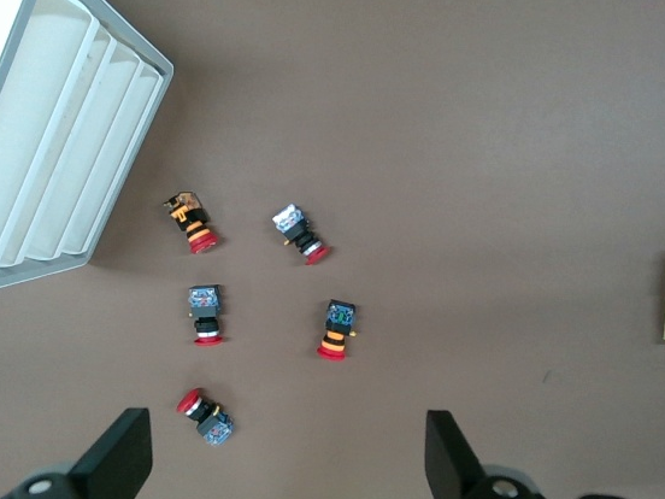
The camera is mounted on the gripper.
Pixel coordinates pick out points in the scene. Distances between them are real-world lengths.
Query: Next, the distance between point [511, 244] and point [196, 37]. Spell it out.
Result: Forty-nine centimetres
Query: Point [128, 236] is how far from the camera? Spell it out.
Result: Sixty-two centimetres
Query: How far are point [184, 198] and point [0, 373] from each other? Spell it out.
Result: Thirty-seven centimetres
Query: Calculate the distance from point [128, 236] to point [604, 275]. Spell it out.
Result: Sixty-five centimetres
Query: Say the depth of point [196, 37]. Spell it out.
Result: Sixty centimetres
